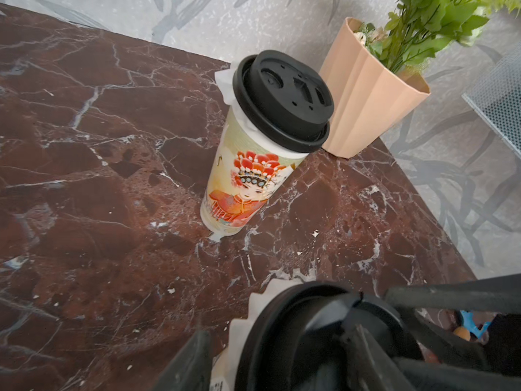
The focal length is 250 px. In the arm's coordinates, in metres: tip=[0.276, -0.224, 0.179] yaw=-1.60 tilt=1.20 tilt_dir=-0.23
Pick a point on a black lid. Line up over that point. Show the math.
Black lid: at (281, 92)
Going straight down, the gripper lands at: (279, 343)
Offset right in the picture ~ -0.004 m
Offset up in the picture ~ 0.150 m
Picture right, in the arm's axes = (cos(yaw), sin(yaw)) = (cos(-1.60), sin(-1.60)) = (-0.029, -1.000)
Picture up, in the arm's axes = (-sin(yaw), cos(yaw)) = (1.000, -0.029)
Move = offset right * picture right + offset up * picture up = -0.004 * (-0.029, -1.000) + 0.150 * (1.000, -0.029) = (0.150, 0.000) m
New position = tip + move = (0.276, -0.224) + (0.150, 0.000) = (0.426, -0.224) m
Length of the move = sqrt(0.150**2 + 0.000**2) = 0.150 m
Lined up before the move (within 0.02 m)? 0.150 >= 0.02, so no
